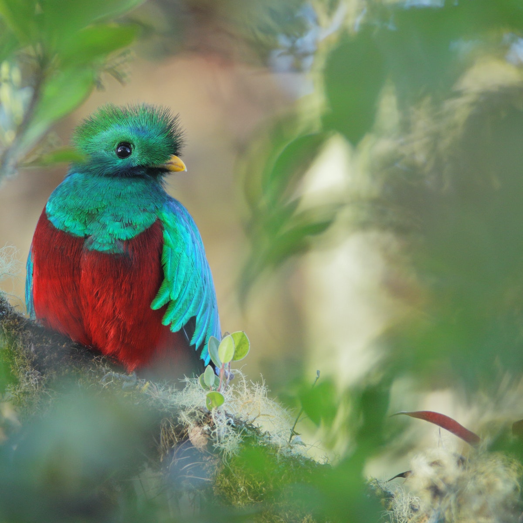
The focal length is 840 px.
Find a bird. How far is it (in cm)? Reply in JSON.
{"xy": [123, 250], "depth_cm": 60.4}
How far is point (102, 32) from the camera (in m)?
0.352
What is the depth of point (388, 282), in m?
0.390
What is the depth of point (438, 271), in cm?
33.3
